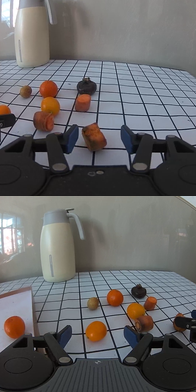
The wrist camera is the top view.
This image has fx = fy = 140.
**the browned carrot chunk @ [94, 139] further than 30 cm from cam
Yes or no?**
no

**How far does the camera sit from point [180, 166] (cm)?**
5.1 cm

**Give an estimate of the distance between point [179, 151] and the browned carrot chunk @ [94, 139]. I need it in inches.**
4.3 in

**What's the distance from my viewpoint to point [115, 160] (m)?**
0.165 m

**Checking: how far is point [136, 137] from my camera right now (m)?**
0.093 m

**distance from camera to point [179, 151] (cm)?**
7.3 cm

